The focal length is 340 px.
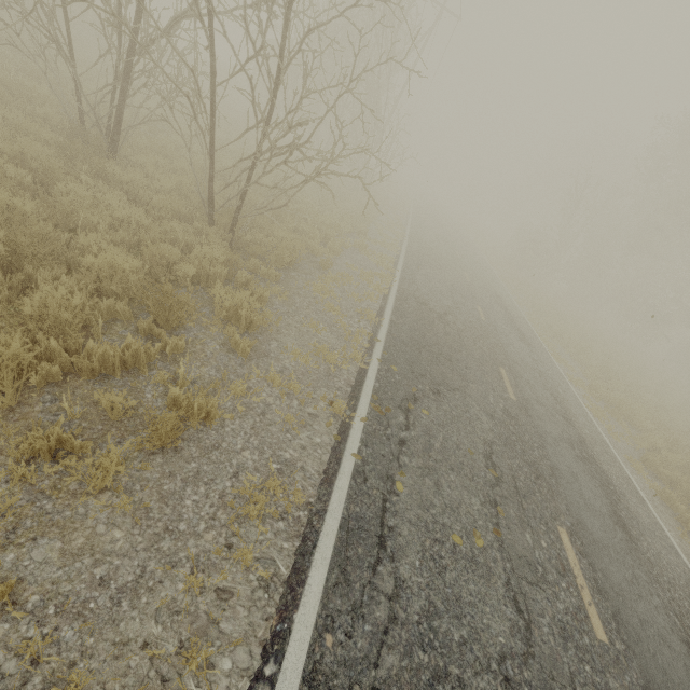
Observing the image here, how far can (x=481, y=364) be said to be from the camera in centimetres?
923

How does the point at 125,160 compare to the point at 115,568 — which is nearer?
the point at 115,568

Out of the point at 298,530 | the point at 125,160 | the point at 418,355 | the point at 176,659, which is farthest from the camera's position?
the point at 125,160

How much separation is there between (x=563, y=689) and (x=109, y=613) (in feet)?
14.1

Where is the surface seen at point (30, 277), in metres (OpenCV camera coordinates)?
(-4.24, -0.91, 4.65)

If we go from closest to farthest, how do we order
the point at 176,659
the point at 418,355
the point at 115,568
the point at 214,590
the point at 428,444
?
the point at 176,659
the point at 115,568
the point at 214,590
the point at 428,444
the point at 418,355

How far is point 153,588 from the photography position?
2.78 m

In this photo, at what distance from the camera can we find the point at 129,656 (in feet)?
8.00

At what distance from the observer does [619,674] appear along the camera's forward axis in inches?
154

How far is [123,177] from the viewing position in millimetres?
7520

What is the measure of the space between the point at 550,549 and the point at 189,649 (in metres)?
4.80

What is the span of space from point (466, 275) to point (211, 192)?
13830 millimetres

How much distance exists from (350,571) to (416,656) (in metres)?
0.86

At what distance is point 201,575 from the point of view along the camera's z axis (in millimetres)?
2994

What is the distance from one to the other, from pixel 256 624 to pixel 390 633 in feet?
4.06

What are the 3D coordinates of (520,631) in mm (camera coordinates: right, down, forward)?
(1900, 3105, 3742)

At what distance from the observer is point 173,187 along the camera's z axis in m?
8.44

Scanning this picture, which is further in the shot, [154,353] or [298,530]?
[154,353]

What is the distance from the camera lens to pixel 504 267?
28906 millimetres

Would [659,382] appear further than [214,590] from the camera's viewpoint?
Yes

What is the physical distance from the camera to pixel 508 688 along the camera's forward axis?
3238mm

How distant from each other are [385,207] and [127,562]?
80.7 ft
